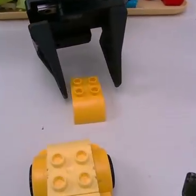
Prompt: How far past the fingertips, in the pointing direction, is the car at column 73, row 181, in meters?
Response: 0.028 meters.

